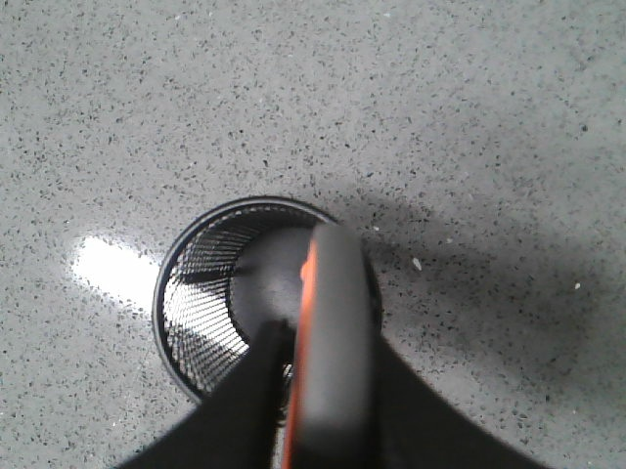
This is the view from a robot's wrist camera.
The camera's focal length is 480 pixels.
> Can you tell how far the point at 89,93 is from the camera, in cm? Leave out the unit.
29.2
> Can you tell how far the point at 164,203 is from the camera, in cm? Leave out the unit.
28.3
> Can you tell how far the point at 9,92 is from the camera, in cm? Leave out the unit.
29.6
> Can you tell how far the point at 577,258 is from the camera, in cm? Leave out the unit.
26.6
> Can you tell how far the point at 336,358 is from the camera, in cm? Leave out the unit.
7.8
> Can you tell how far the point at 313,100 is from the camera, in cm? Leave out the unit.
28.2
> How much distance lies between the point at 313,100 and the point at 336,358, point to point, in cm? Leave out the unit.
22.6
